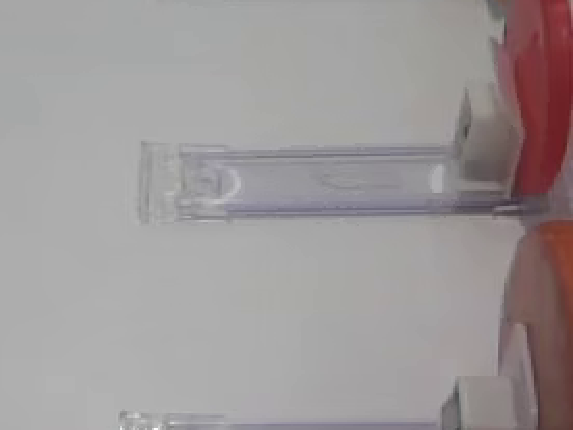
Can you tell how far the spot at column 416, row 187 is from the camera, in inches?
I'd estimate 16.4 inches.

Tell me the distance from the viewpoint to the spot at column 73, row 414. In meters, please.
Depth: 0.360 meters.

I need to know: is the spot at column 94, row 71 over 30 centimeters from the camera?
yep

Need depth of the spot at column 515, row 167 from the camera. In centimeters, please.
38.4 centimeters, roughly.

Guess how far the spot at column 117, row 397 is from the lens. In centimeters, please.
36.3 centimeters or so.

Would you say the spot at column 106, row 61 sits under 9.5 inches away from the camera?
nope

